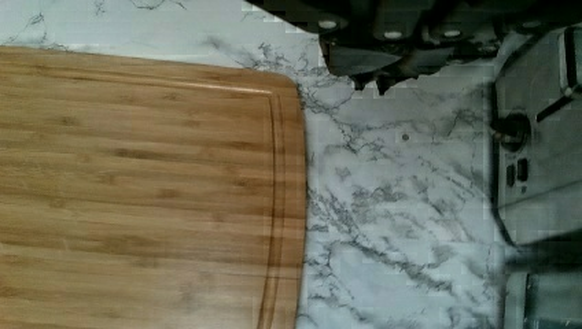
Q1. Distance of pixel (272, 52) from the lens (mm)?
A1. Maybe 389 mm.

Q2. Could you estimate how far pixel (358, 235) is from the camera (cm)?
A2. 34.5 cm, roughly.

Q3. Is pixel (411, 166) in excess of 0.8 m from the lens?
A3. nope

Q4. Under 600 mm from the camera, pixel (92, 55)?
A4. yep

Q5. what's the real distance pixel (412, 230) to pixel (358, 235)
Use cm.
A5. I'd say 4.5 cm.

